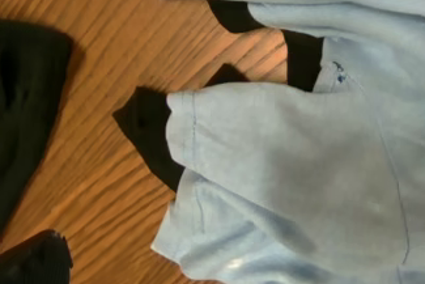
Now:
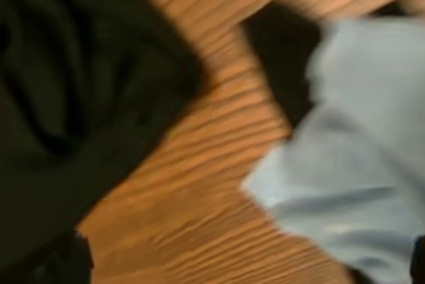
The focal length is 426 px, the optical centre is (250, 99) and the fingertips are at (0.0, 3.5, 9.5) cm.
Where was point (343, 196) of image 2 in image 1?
[227, 235]
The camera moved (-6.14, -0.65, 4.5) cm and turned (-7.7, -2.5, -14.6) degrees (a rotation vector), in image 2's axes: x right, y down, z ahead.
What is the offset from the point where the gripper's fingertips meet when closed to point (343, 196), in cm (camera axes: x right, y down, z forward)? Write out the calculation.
Match in image 1: (227, 235)
Lens distortion: small
Without the rotation = (227, 235) rotated by (7.7, 2.5, 14.6) degrees = (221, 167)
Shift in x = 221 - 343 = -122 px
Pixels from centre = 221 - 250 = -29 px
Depth = (focal length * move right - pixels from centre * move ahead) / shift = (426 * (-6.14) - (-29) * 4.5) / (-122) = (-2615.64 - (-130.5)) / (-122) = -2485.14 / (-122) = 20.4 cm
Right of the camera = (x - centre x) * depth / focal length = (343 - 250) * 20.4 / 426 = 4.5 cm
Down from the camera = (y - centre y) * depth / focal length = (196 - 99) * 20.4 / 426 = 4.6 cm
Offset = (right, down, depth) - fingertips = (4.5, 4.6, 20.4) - (0.0, 3.5, 9.5) = (4.5, 1.1, 10.9) cm
Between the fingers? no
